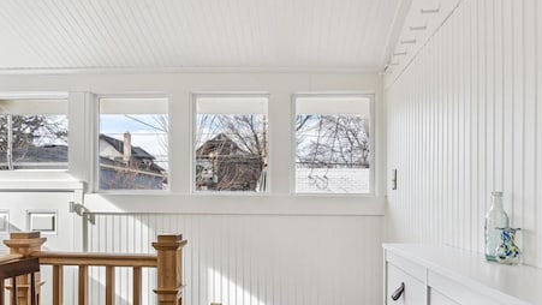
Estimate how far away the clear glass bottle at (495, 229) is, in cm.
112.7
